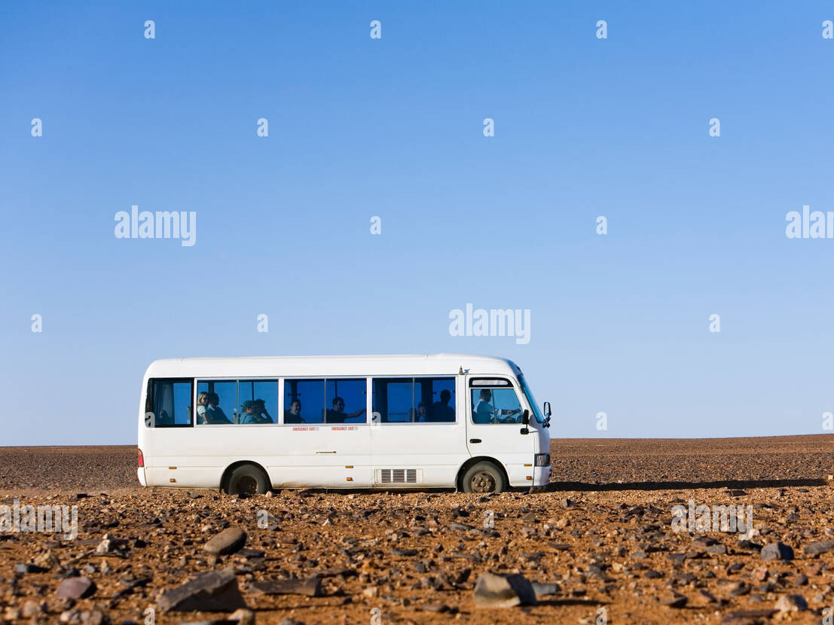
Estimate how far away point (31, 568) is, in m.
9.414
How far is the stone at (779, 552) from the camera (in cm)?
958.6
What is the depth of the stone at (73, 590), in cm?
814.8
